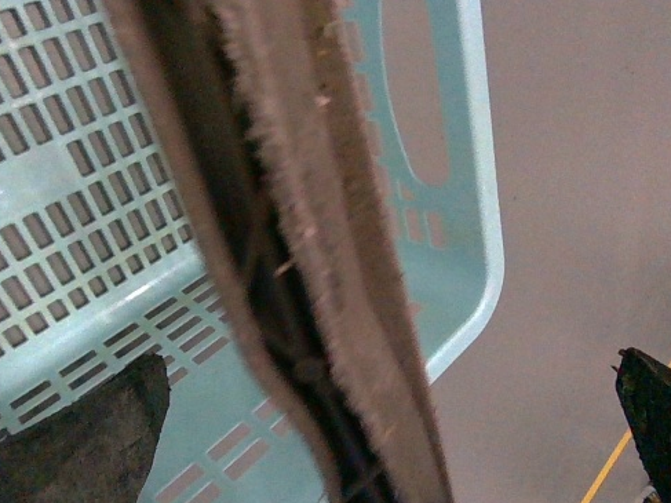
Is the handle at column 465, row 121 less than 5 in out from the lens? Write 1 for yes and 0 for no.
0
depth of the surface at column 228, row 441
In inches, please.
Somewhere near 11.6 in.
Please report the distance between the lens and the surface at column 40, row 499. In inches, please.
Roughly 2.6 in from the viewpoint.
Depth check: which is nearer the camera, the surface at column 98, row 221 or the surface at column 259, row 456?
The surface at column 259, row 456, it seems.
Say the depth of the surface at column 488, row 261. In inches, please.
Maybe 12.2 in.
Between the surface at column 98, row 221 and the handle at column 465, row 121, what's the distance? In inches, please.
It comes to 8.7 in.
